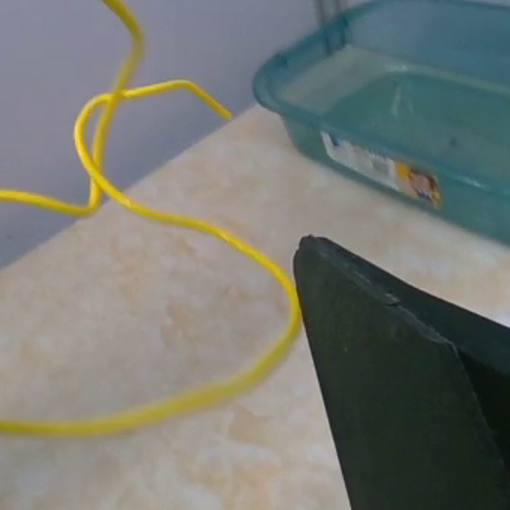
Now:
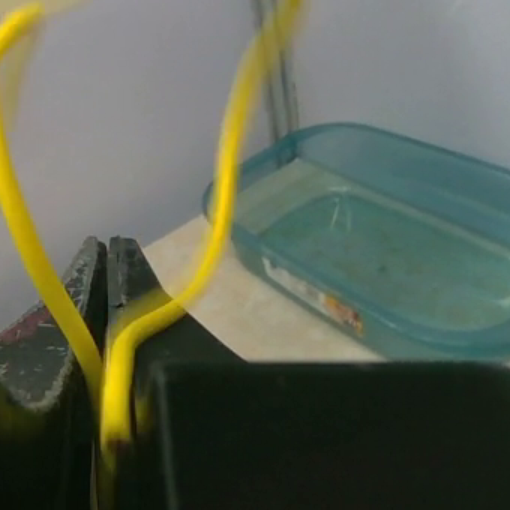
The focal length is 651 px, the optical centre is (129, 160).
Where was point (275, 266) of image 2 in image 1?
[337, 143]
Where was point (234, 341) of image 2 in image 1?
[298, 227]
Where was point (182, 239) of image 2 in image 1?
[230, 133]
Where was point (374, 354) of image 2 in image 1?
[452, 225]
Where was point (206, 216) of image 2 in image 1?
[262, 104]
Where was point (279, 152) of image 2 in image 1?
[328, 36]
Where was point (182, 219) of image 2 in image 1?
[229, 117]
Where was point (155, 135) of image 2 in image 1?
[195, 27]
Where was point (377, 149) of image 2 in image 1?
[438, 20]
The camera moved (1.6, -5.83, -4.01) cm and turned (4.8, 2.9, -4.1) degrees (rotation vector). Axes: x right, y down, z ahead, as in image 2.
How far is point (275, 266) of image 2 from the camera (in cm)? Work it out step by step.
Match in image 1: (337, 143)
Lens distortion: small
Without the rotation = (337, 143) rotated by (-4.8, -2.9, 4.1) degrees = (300, 211)
Parallax in y = 211 − 266 = -55 px
Pixels from centre = 211 − 160 = 51 px
Depth = (focal length × move down − pixels from centre × move ahead) / parallax = (651 × (-5.83) − 51 × (-4.01)) / (-55) = (-3795.33 − (-204.51)) / (-55) = -3590.82 / (-55) = 65.3 cm
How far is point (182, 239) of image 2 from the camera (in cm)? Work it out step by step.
Match in image 1: (230, 133)
Lens distortion: small
Without the rotation = (230, 133) rotated by (-4.8, -2.9, 4.1) degrees = (196, 194)
Parallax in y = 194 − 239 = -45 px
Pixels from centre = 194 − 160 = 34 px
Depth = (focal length × move down − pixels from centre × move ahead) / parallax = (651 × (-5.83) − 34 × (-4.01)) / (-45) = (-3795.33 − (-136.34)) / (-45) = -3658.99 / (-45) = 81.3 cm
